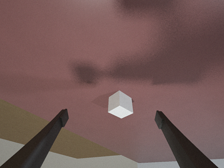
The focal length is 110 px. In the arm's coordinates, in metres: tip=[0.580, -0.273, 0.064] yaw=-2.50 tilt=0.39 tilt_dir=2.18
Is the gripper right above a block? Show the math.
Block: at (120, 104)
Going straight down, the gripper lands at: (113, 71)
Gap right in the image ≈ 0.014 m
Gap up in the image ≈ -0.047 m
Image right, in the arm's axes = (cos(yaw), sin(yaw)) = (cos(-2.50), sin(-2.50)) = (-0.801, -0.598)
Image up, in the arm's axes = (-sin(yaw), cos(yaw)) = (0.598, -0.801)
Move = gap right * image right + gap up * image up = 0.014 * (-0.801, -0.598) + (-0.047) * (0.598, -0.801) = (-0.039, 0.029) m
Goal = tip + move = (0.580, -0.273) + (-0.039, 0.029) = (0.541, -0.244) m
Distance to move = sqrt((-0.039)^2 + 0.029^2) = 0.049 m
Lined up (within 0.02 m)? 0.049 >= 0.02, so no
